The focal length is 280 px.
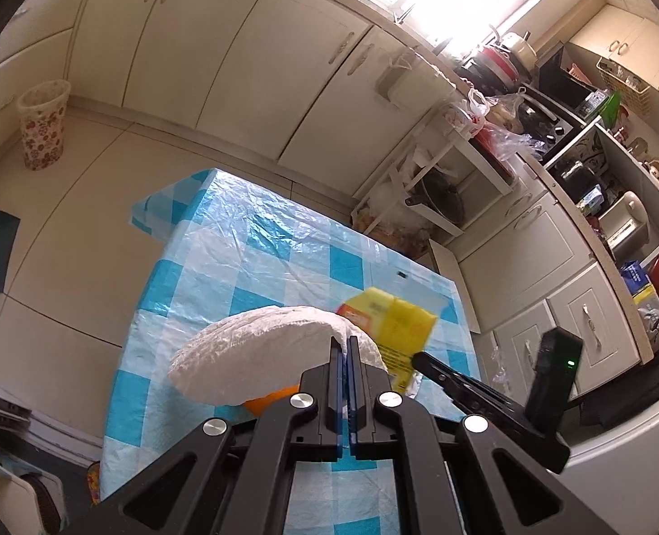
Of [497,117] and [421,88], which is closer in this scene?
[421,88]

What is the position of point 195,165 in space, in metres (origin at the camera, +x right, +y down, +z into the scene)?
(-0.503, -0.386, 0.909)

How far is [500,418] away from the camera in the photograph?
145mm

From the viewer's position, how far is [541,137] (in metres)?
0.906

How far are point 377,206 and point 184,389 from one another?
97.3cm

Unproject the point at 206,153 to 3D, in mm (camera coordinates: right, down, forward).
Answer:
(-491, -456, 966)

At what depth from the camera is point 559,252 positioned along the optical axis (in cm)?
66.3

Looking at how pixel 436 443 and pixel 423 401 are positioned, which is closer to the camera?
pixel 436 443

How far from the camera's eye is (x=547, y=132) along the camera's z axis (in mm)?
879

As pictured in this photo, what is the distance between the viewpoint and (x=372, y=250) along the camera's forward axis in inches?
17.04

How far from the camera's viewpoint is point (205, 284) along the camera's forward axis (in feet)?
0.808

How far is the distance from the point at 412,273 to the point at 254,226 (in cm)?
27.8

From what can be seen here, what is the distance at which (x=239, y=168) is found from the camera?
101.8 cm

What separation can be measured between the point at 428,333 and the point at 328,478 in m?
0.172

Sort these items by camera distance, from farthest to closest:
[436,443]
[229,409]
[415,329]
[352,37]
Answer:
1. [352,37]
2. [415,329]
3. [229,409]
4. [436,443]

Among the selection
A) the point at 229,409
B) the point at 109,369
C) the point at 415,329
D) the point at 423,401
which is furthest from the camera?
the point at 109,369

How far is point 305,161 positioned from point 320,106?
0.243m

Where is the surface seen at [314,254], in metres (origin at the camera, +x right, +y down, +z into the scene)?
(-0.019, -0.016, 0.354)

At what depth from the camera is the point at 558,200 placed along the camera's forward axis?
691 millimetres

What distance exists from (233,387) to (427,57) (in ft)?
3.351

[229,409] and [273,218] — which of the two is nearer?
[229,409]

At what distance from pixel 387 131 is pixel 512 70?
0.768 m

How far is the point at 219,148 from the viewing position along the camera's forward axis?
0.972 meters
